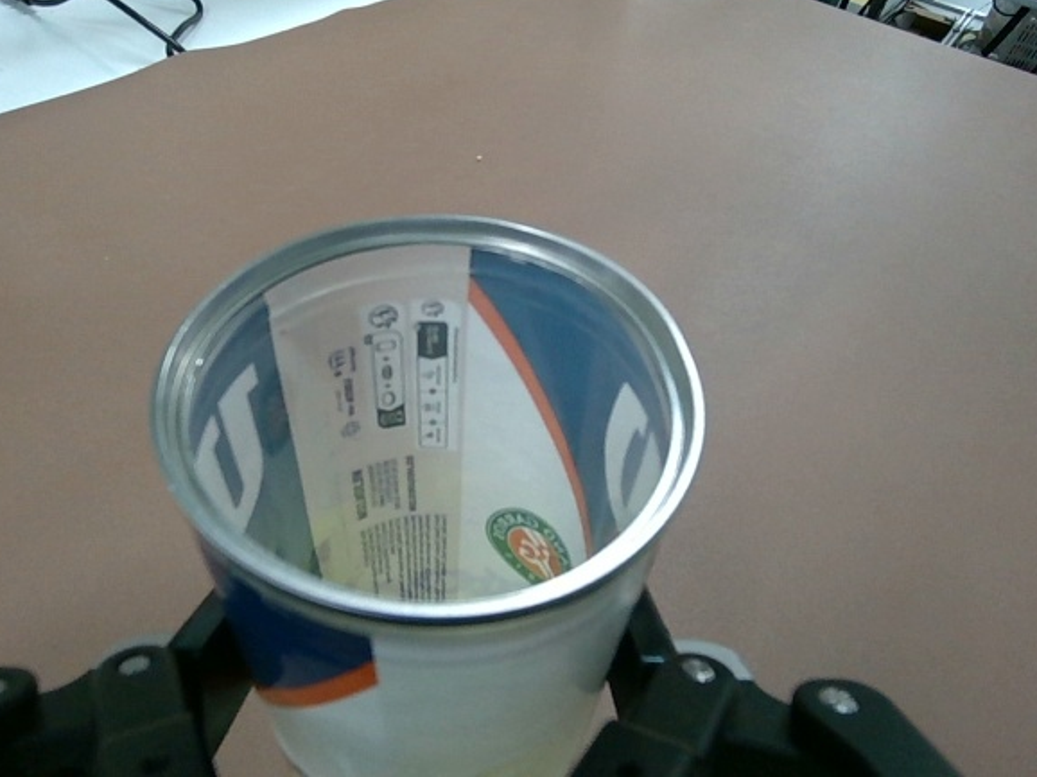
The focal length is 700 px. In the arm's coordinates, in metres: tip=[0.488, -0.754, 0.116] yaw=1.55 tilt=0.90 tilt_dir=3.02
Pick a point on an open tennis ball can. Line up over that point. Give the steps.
Open tennis ball can: at (433, 456)
Going straight down, the gripper lands at: (413, 763)
Gap right in the picture ~ -0.004 m
Gap up in the picture ~ 0.021 m
Picture right, in the arm's axes = (cos(yaw), sin(yaw)) = (cos(1.55), sin(1.55)) = (0.021, 1.000)
Picture up, in the arm's axes = (-sin(yaw), cos(yaw)) = (-1.000, 0.021)
Move = gap right * picture right + gap up * picture up = -0.004 * (0.021, 1.000) + 0.021 * (-1.000, 0.021) = (-0.021, -0.004) m
New position = tip + move = (0.488, -0.754) + (-0.021, -0.004) = (0.467, -0.758) m
Length of the move = sqrt((-0.021)**2 + (-0.004)**2) = 0.021 m
Already lined up (within 0.02 m)? 0.021 >= 0.02, so no
